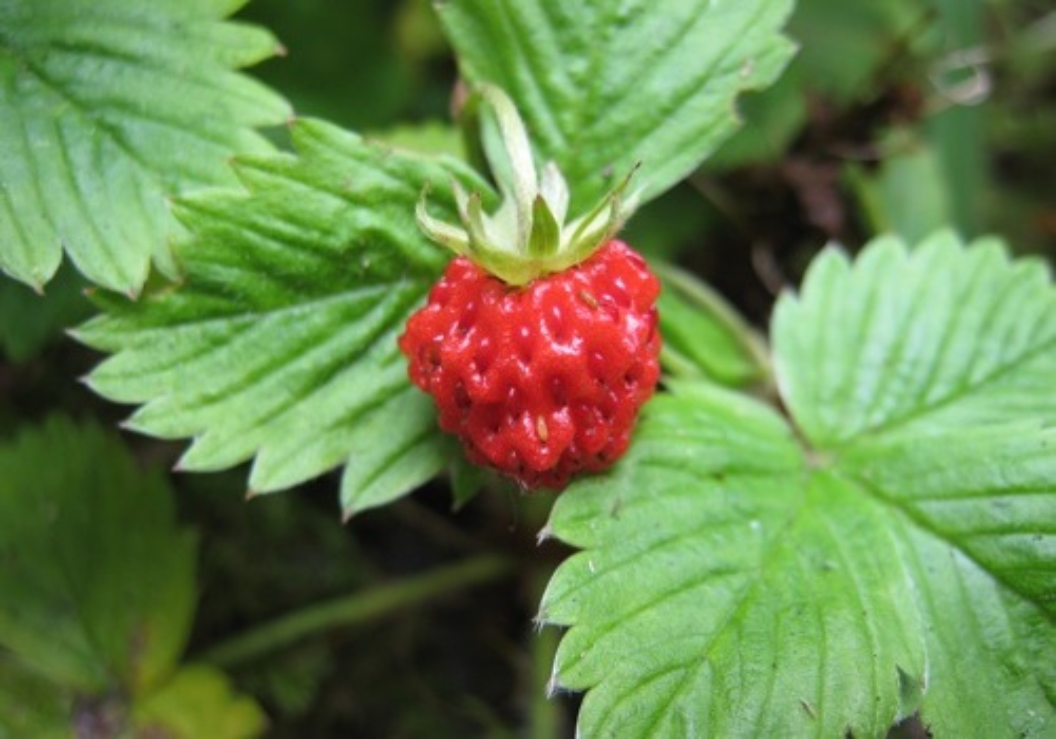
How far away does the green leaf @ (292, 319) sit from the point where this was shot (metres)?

0.090 m.

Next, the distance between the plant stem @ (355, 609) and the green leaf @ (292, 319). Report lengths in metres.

0.029 m.

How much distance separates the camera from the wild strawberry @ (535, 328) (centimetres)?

8.2 cm.

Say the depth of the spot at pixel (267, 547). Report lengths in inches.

4.6 in.

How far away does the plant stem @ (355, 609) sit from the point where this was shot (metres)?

0.113 m.

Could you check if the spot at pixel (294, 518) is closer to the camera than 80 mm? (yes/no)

No.

